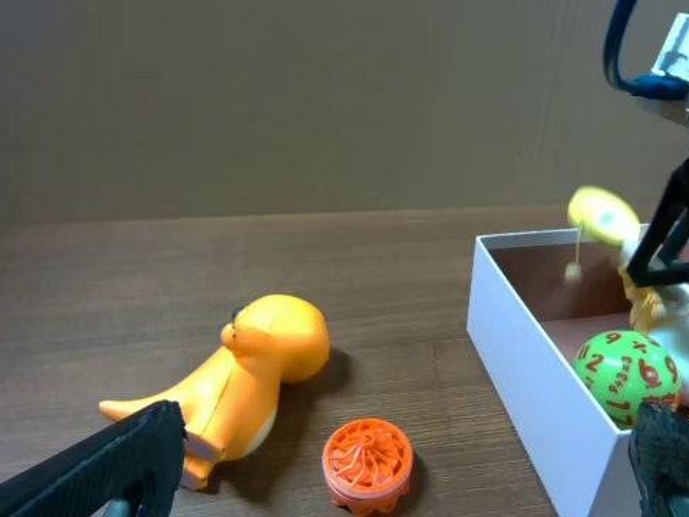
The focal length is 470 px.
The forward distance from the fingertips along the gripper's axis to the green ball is 154 millimeters.
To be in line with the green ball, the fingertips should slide 130 millimeters to the right.
